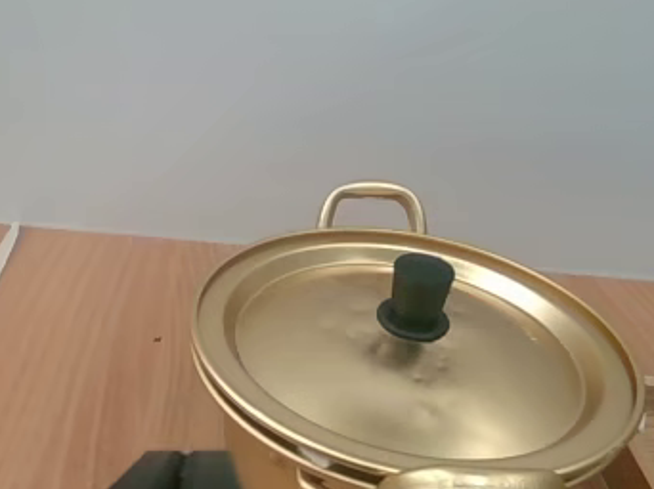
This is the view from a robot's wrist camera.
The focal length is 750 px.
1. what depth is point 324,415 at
The distance from the camera to point 324,415 is 24.0 centimetres.
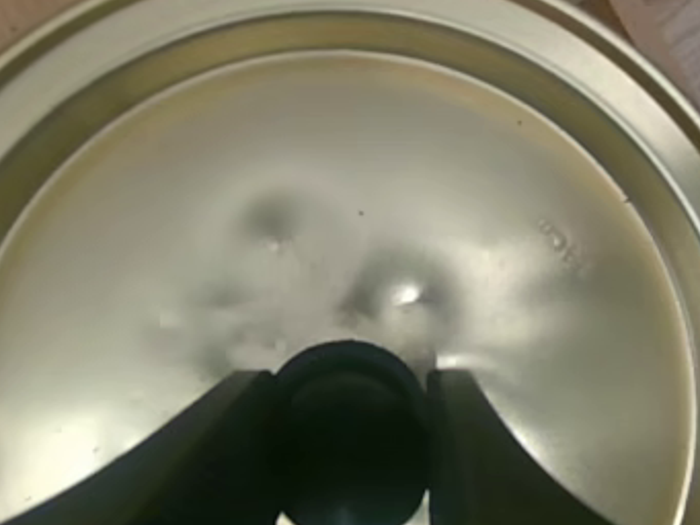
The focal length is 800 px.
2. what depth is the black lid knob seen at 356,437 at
The distance from the camera to the black lid knob seen at 356,437 is 12.2 centimetres.
